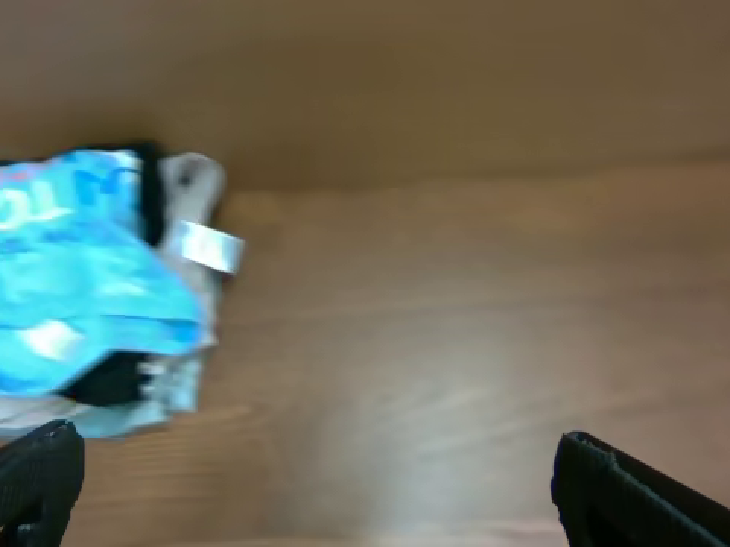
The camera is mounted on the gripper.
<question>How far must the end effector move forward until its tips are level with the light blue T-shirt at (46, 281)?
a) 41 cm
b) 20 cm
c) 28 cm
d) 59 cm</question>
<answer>c</answer>
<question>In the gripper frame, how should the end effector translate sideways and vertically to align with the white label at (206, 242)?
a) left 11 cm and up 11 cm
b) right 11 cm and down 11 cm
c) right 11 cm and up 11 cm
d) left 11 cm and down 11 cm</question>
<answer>d</answer>
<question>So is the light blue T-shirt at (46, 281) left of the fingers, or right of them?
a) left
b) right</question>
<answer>a</answer>
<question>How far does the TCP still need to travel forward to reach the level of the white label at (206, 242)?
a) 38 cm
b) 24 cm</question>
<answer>a</answer>
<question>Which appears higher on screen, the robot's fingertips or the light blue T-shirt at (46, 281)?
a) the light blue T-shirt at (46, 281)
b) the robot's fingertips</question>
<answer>a</answer>
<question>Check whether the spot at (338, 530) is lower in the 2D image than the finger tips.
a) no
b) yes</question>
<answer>b</answer>
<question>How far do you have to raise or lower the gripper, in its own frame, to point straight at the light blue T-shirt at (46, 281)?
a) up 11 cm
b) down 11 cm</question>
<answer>b</answer>
